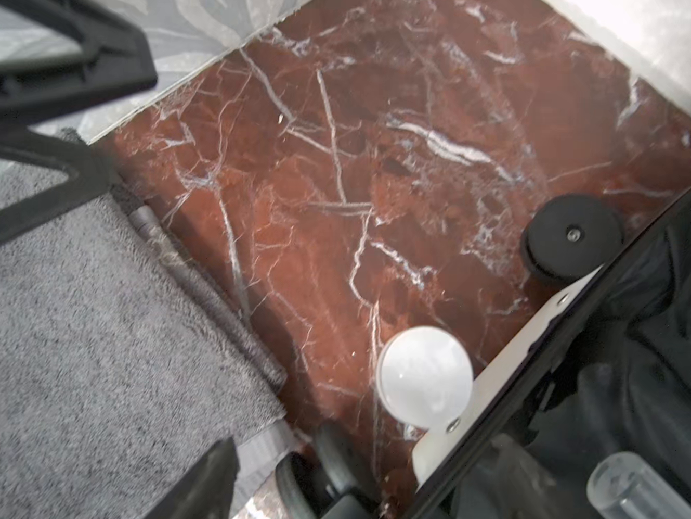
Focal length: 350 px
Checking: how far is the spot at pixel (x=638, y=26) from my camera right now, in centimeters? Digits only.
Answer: 33.6
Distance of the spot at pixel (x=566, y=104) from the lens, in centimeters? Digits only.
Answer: 31.9
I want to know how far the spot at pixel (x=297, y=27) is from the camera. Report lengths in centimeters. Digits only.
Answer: 37.3
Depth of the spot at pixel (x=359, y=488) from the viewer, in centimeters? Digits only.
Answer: 19.9
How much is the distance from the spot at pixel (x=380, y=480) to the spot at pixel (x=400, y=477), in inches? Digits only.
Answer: 0.5
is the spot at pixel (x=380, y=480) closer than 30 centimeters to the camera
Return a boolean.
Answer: true
